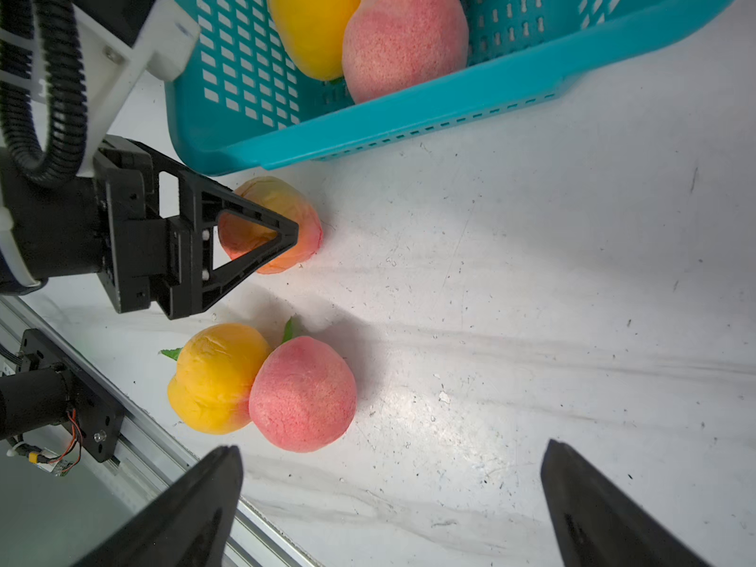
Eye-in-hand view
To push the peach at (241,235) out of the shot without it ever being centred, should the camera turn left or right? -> right
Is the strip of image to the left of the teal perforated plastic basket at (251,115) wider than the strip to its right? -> no
